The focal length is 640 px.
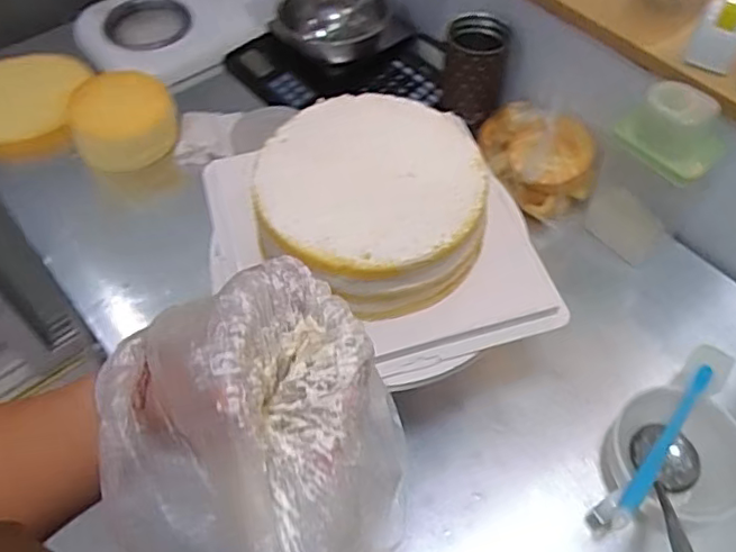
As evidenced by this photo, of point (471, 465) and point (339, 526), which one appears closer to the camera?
point (339, 526)

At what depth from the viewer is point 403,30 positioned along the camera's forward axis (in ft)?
3.038

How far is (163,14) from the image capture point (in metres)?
1.051

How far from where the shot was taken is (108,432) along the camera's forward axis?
0.950ft

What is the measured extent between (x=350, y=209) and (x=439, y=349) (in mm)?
138

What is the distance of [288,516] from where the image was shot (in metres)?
0.264

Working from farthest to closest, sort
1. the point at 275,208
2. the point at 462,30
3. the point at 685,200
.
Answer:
1. the point at 462,30
2. the point at 685,200
3. the point at 275,208

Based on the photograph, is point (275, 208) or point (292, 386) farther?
point (275, 208)

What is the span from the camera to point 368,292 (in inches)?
19.49

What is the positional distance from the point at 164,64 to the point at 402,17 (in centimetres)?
38.1

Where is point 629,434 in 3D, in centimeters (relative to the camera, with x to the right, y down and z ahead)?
(25.9, 15.6, 62.0)

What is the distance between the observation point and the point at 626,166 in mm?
711

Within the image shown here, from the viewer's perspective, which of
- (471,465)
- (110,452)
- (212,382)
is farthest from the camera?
(471,465)

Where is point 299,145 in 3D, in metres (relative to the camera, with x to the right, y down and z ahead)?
(-0.057, -0.110, 0.541)

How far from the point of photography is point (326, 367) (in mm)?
288

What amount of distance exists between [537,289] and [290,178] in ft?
0.752

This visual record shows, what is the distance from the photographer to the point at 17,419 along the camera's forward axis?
1.210 ft

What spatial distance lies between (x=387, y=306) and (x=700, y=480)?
0.362m

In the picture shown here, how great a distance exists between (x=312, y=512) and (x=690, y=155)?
56.5cm

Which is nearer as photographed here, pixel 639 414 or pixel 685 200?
pixel 639 414

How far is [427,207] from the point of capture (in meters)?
0.497

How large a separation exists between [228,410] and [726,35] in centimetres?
61.4

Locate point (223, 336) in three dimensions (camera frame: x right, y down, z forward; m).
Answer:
(-0.059, 0.025, 0.266)
